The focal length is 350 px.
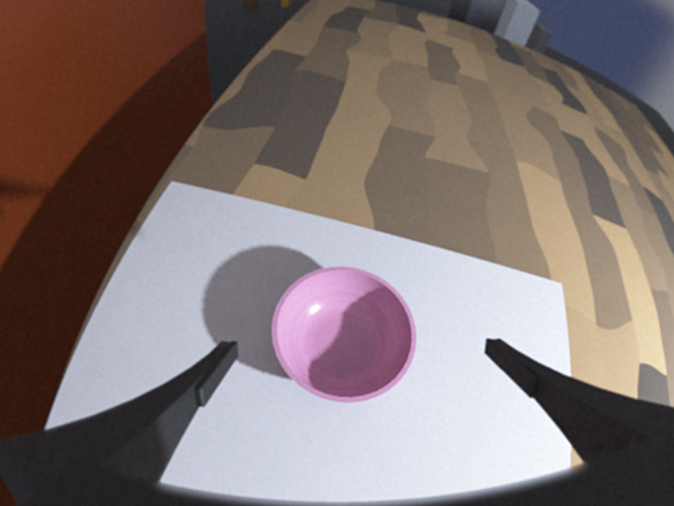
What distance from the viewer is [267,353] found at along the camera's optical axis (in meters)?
0.212

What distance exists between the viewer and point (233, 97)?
0.364 m

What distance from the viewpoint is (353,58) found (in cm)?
45.8

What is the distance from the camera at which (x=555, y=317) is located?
255 millimetres

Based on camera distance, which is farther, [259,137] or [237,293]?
[259,137]

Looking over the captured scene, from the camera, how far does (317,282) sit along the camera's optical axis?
0.220m

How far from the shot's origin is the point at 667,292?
29.6cm

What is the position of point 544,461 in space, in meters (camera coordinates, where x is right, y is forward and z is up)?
(0.149, 0.186, -0.149)

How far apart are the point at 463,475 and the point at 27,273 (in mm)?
653

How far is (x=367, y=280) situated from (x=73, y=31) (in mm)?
610

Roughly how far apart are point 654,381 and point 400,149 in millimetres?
365

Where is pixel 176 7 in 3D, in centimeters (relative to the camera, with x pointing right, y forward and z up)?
(-38.8, 62.9, 59.4)

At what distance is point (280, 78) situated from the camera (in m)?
0.398

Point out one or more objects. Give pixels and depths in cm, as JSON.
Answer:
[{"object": "bowl", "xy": [344, 334], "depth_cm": 22.2}]

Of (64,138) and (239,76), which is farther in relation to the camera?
(64,138)

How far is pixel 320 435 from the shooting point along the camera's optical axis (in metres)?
0.188

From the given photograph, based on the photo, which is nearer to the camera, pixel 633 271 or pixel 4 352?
pixel 633 271

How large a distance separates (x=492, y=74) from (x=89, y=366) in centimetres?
67.8
